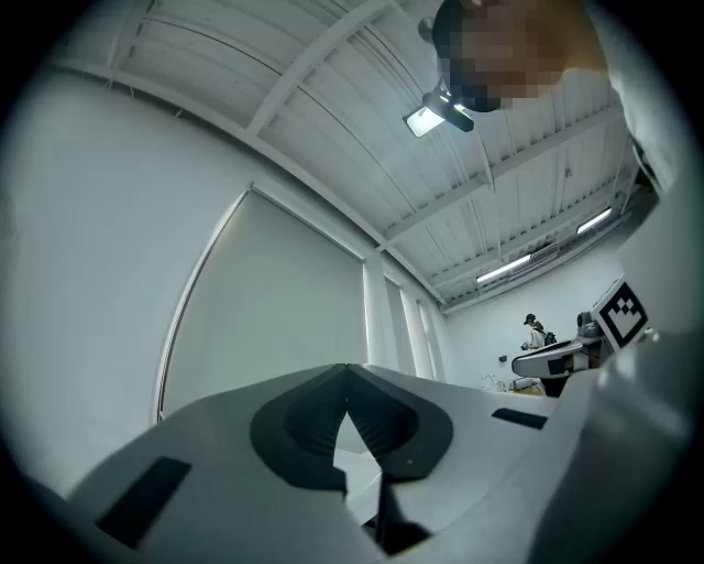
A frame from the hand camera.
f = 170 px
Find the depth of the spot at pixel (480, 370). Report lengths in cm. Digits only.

331.9

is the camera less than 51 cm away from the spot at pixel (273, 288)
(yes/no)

no

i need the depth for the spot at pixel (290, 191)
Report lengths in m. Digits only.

1.374

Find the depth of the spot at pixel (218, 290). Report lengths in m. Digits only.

0.800

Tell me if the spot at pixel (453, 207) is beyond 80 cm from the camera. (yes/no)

yes

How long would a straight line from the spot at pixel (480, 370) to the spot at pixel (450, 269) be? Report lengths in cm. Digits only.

278.6

